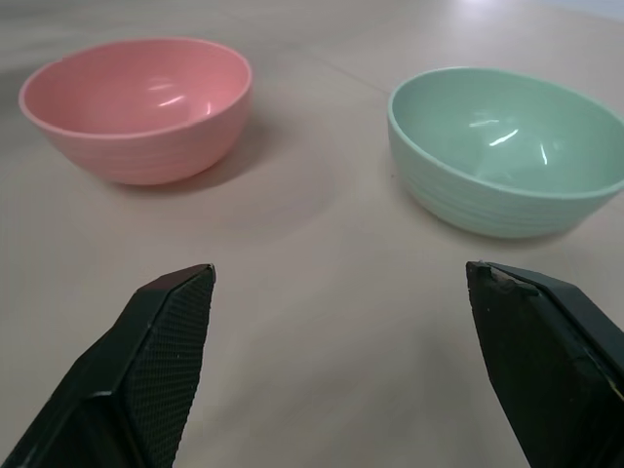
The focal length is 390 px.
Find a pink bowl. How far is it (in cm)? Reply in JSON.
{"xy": [143, 111], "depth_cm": 26.9}
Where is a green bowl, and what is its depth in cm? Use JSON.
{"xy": [508, 155], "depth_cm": 24.5}
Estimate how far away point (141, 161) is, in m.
0.20
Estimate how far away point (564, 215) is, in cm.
17.4
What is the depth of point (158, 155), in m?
0.19
